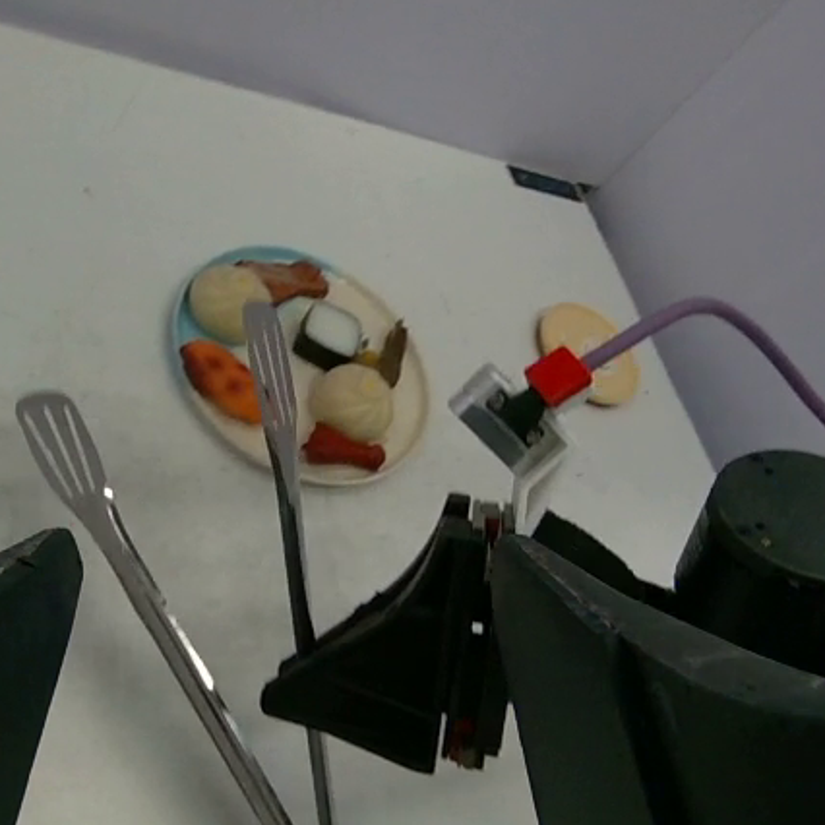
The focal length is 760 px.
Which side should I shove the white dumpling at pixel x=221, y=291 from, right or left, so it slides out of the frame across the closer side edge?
right

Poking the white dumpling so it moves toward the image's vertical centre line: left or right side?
left

